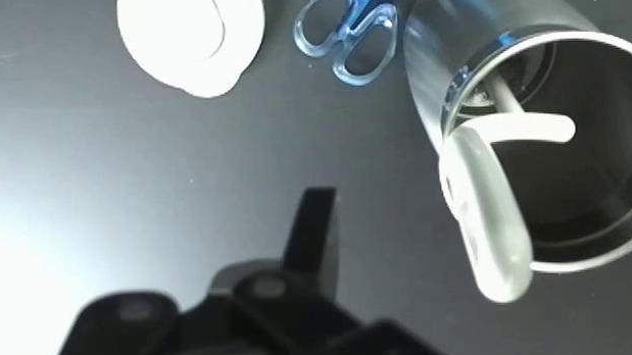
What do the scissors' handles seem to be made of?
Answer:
They seem to be made of translucent plastic.
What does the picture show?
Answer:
A black gripper is over a dark grey surface with a white round lid-like object, blue-handled scissors, and an open silvery cylinder with a pale curved handle-like piece at its rim.
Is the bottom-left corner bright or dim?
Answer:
Bright
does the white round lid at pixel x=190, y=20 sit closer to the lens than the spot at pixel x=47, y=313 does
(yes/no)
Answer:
yes
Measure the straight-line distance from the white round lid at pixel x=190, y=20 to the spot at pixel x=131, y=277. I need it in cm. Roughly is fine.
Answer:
They're about 19 centimeters apart.
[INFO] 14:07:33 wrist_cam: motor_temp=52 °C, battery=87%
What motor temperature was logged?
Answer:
52 °C
